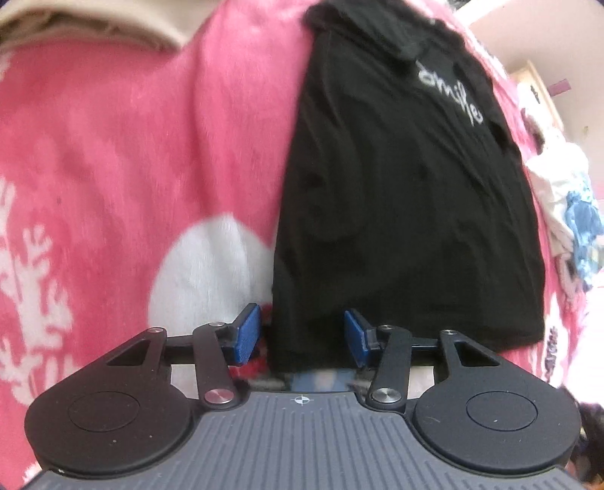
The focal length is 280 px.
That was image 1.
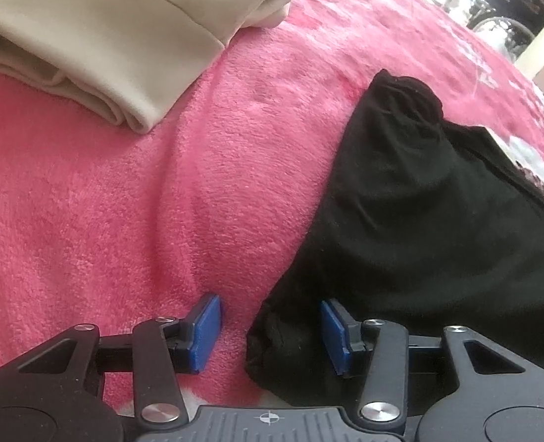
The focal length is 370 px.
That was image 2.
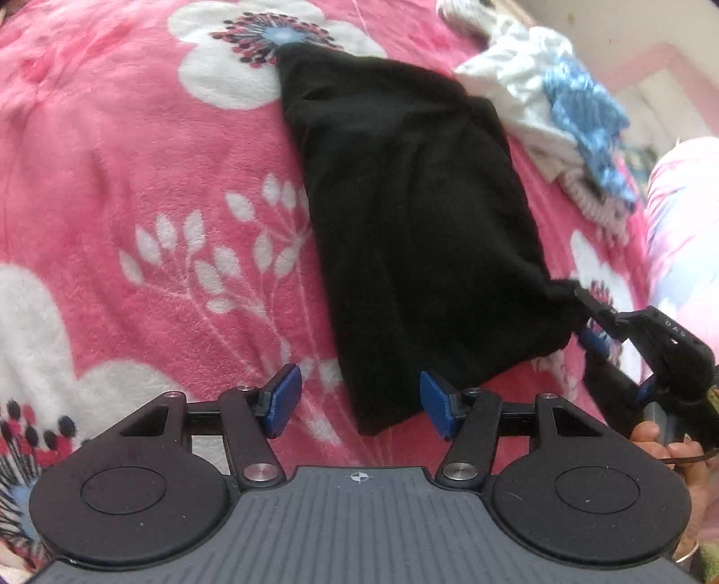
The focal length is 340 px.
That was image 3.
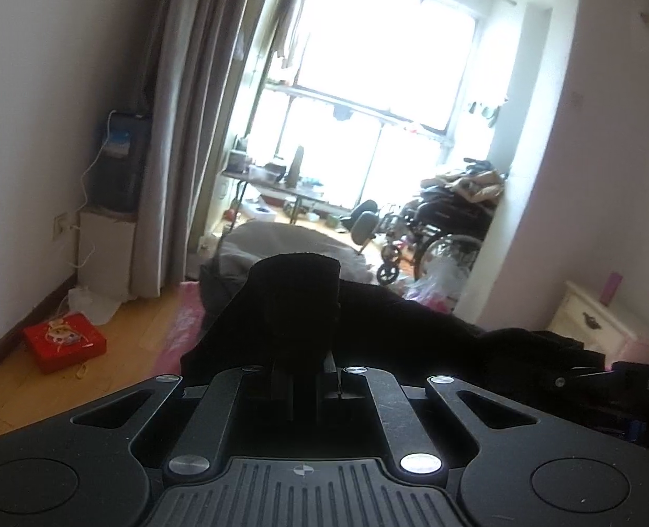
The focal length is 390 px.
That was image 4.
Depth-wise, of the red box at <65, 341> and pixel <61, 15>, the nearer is pixel <61, 15>.
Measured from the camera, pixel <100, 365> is 105 centimeters away.
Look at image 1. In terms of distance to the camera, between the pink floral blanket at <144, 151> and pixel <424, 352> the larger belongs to the pink floral blanket at <144, 151>.
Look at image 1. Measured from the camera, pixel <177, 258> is 13 centimeters away.
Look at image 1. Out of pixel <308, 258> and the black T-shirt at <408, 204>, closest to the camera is pixel <308, 258>.
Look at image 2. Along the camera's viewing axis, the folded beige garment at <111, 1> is 17 centimeters out.
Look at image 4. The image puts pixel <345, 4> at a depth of 231 centimeters.
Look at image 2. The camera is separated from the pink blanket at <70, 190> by 14 centimeters.
